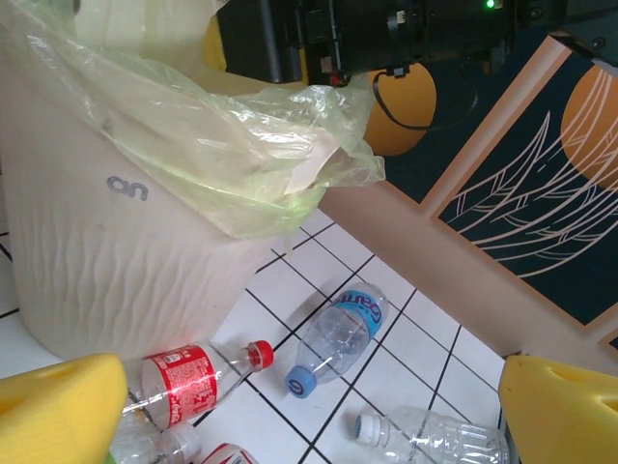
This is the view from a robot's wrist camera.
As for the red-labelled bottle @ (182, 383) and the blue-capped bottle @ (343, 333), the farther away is the blue-capped bottle.
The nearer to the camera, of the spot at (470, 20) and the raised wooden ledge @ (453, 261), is the spot at (470, 20).
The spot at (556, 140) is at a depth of 0.591 m.
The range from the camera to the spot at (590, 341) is 0.655 m.
